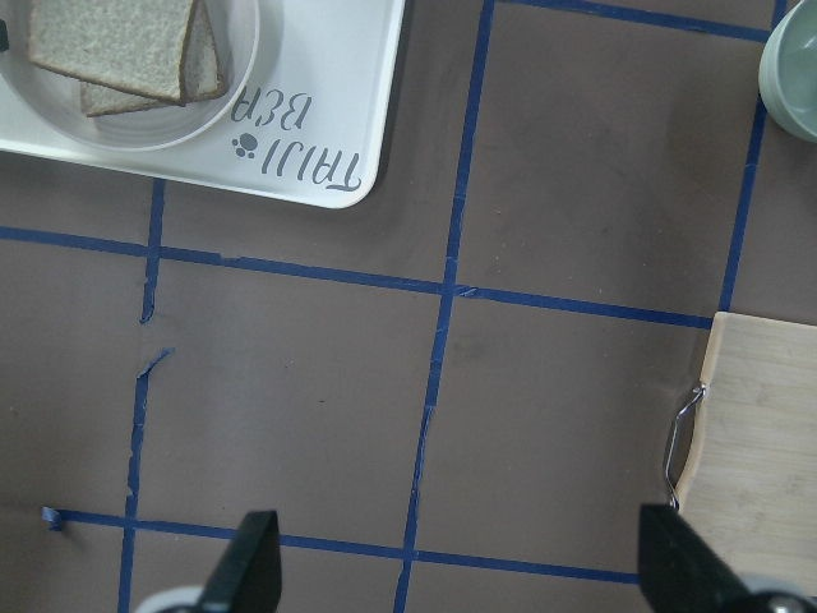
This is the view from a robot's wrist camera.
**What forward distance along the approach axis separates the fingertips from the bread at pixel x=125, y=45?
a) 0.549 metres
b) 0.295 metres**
b

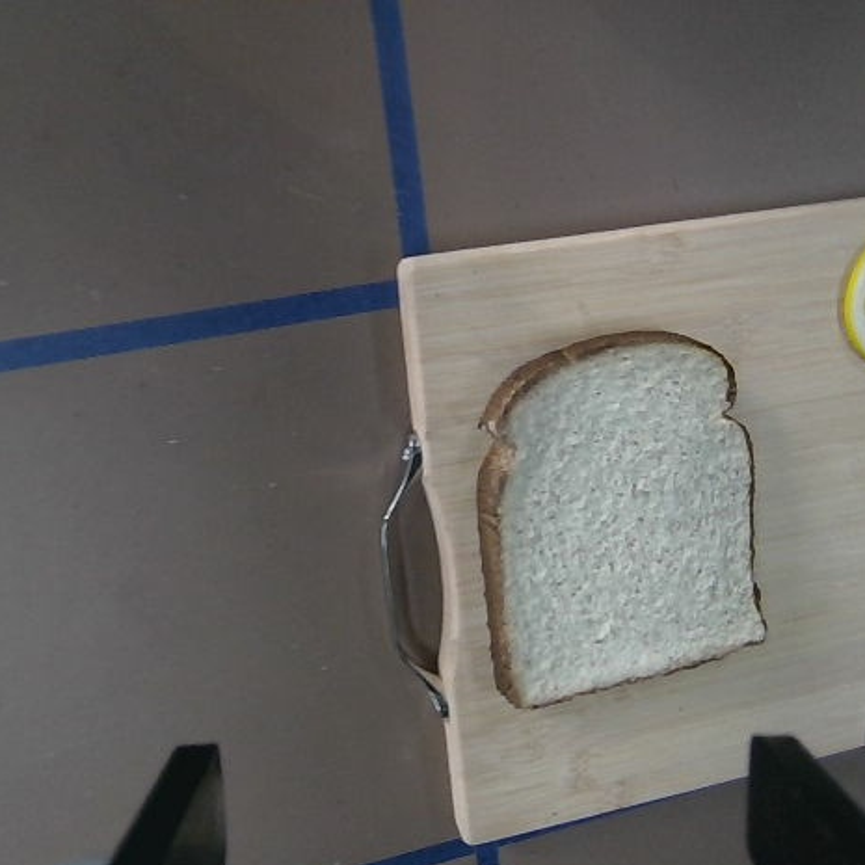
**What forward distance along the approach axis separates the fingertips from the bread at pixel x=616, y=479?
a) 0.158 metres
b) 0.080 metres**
a

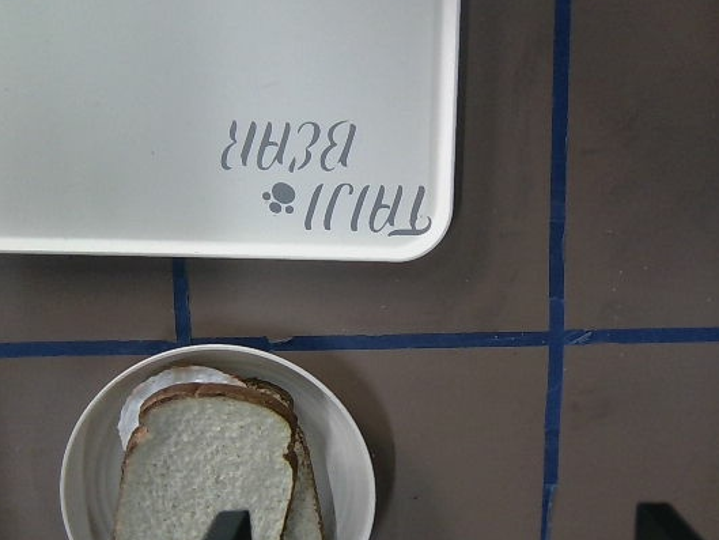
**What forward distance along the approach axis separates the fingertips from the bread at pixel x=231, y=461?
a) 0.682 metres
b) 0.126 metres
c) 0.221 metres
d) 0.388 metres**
c

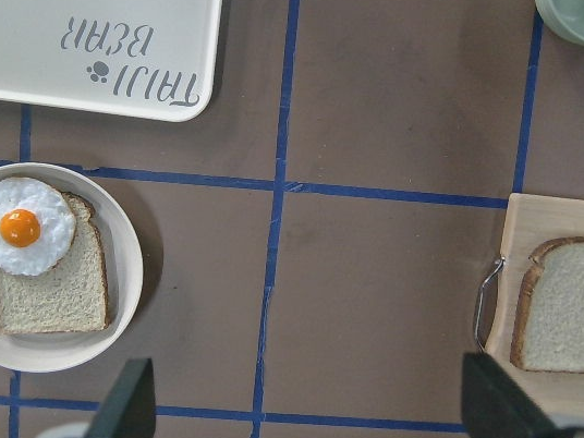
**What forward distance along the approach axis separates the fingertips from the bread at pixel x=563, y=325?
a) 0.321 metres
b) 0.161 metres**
a

